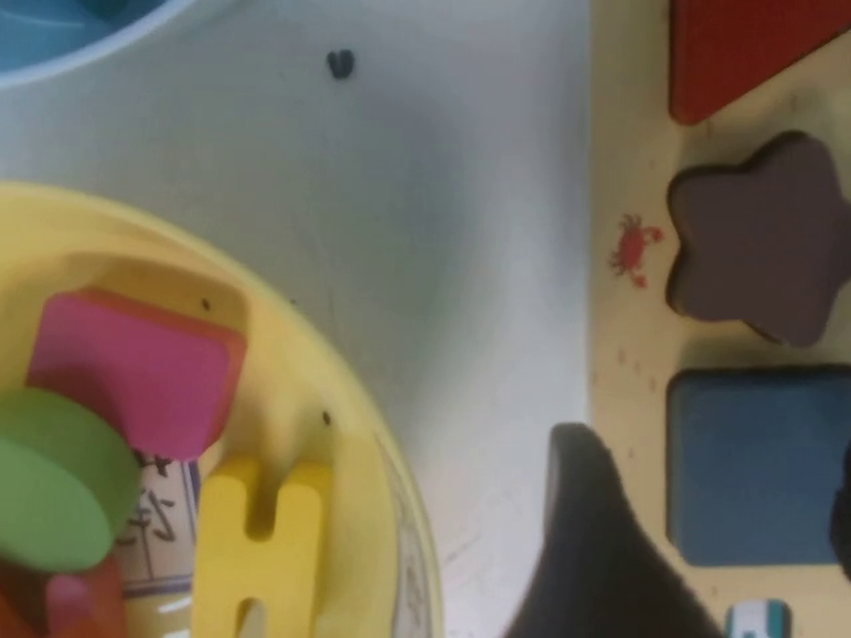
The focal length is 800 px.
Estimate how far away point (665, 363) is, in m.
0.15
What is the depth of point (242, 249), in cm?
15.0
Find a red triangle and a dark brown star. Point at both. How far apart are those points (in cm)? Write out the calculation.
Red triangle: pixel (731, 45), depth ≈ 13.5 cm
Dark brown star: pixel (763, 225), depth ≈ 13.6 cm
Gap across the image ≈ 3.0 cm
Depth gap = 13.6 − 13.5 = 0.1 cm
Straight-line distance = √(gap across the image² + depth gap²) = √(3.0² + 0.1²) = 3.0 cm
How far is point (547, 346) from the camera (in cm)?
15.0
